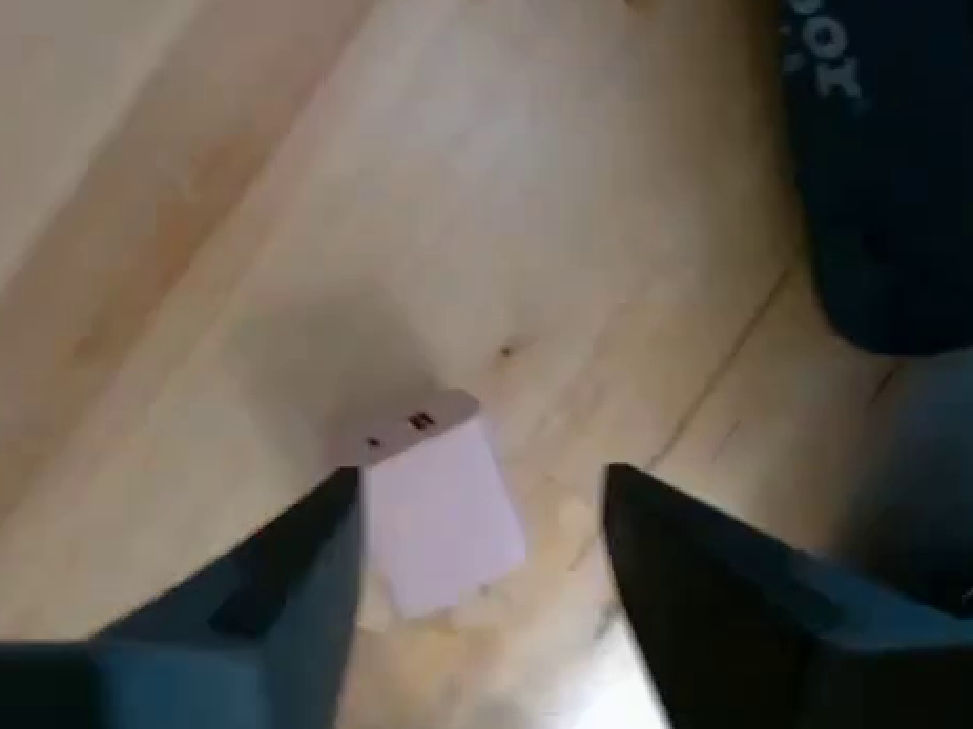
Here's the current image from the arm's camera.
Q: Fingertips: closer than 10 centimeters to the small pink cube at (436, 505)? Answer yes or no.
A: Yes
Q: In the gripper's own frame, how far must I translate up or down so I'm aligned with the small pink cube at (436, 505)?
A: 2.9 centimeters down
